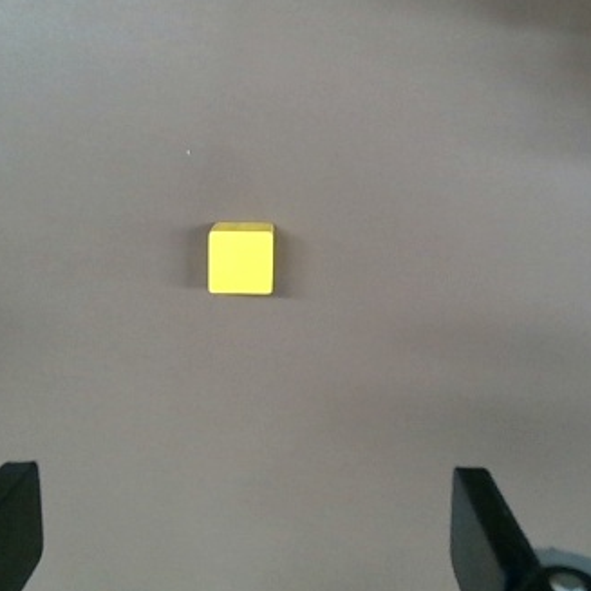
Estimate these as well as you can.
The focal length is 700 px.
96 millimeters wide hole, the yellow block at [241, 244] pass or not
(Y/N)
Y.
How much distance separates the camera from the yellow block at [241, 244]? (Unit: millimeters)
538 millimeters.
